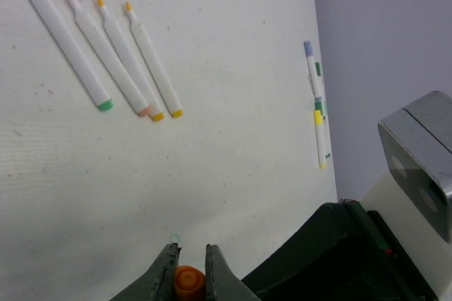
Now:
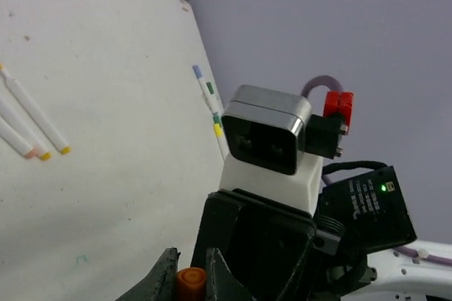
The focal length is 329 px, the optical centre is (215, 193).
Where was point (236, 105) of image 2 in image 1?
moved
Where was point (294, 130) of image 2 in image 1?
moved
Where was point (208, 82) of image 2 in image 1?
[316, 63]
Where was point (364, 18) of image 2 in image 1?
out of view
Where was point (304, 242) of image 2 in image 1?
moved
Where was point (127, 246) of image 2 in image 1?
[218, 231]
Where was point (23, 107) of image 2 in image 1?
[144, 57]
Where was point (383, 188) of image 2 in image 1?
moved
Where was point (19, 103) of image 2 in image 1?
[140, 53]
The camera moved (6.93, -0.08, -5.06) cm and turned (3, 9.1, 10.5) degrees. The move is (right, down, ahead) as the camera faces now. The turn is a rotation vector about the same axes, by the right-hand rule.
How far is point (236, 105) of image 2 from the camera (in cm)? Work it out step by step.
In image 1: it moved, so can't triangulate
Estimated depth ~ 16.7 cm
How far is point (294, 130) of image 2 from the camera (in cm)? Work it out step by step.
In image 1: it moved, so can't triangulate
Estimated depth ~ 15.5 cm
